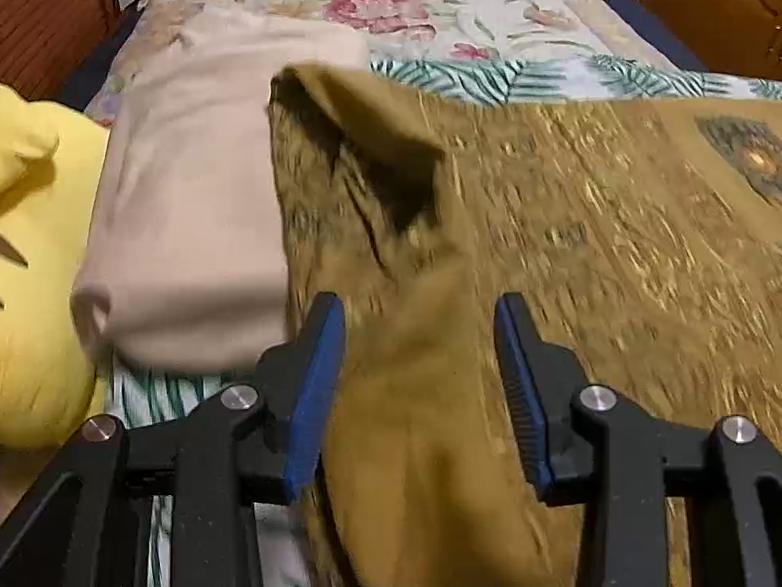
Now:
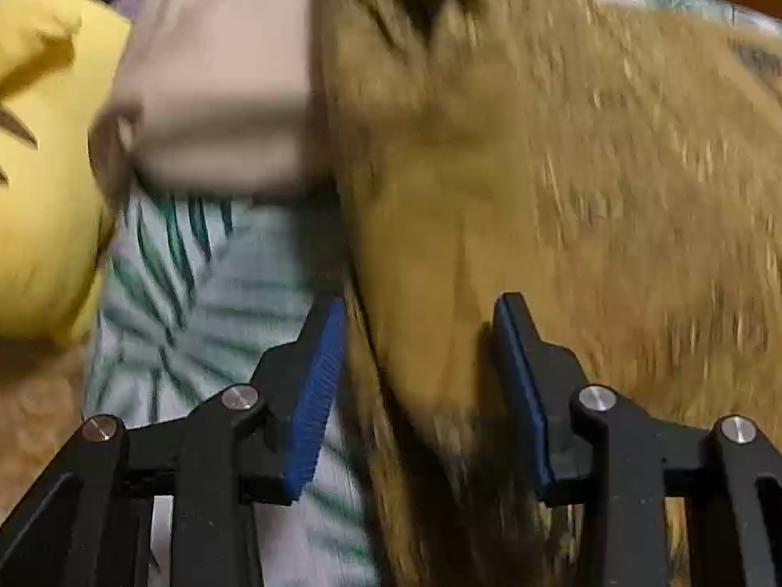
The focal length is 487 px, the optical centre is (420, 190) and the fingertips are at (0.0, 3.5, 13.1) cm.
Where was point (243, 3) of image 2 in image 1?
[199, 169]
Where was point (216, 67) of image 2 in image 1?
[172, 257]
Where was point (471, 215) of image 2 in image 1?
[417, 421]
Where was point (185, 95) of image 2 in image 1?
[146, 289]
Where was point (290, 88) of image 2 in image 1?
[246, 277]
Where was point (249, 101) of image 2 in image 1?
[205, 295]
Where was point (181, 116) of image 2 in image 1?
[144, 310]
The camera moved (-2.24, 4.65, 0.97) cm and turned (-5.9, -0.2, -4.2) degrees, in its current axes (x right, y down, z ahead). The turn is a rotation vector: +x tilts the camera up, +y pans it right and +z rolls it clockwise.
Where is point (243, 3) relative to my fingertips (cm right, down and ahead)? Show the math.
In image 1: (199, 169)
Lens distortion: too large to triangulate
Estimated depth ≈ 20.1 cm
Right of the camera ≈ -8.1 cm
Down from the camera ≈ -8.6 cm
Offset = (right, down, depth) - fingertips = (-8.1, -8.6, 20.1) - (0.0, 3.5, 13.1) = (-8.1, -12.1, 7.0) cm
Would closing now pinch that exact spot? no
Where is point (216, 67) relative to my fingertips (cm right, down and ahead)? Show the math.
In image 1: (172, 257)
Lens distortion: too large to triangulate
Estimated depth ≈ 16.8 cm
Right of the camera ≈ -7.7 cm
Down from the camera ≈ -4.7 cm
Offset = (right, down, depth) - fingertips = (-7.7, -4.7, 16.8) - (0.0, 3.5, 13.1) = (-7.7, -8.2, 3.7) cm
Would closing now pinch that exact spot? no
